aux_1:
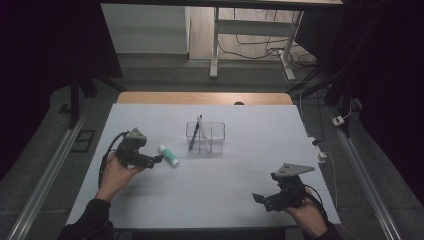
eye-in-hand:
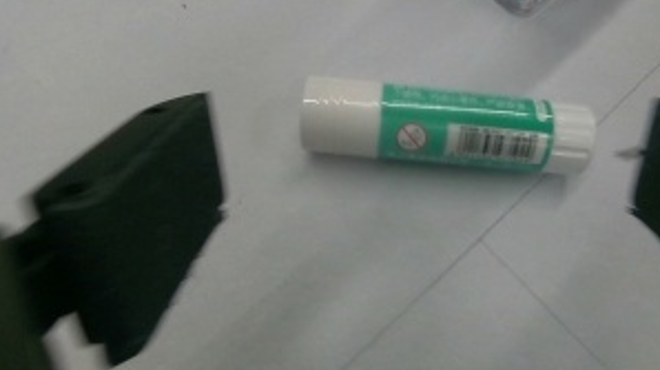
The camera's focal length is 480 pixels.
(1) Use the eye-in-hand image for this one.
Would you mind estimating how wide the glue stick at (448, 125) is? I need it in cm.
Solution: 2.4
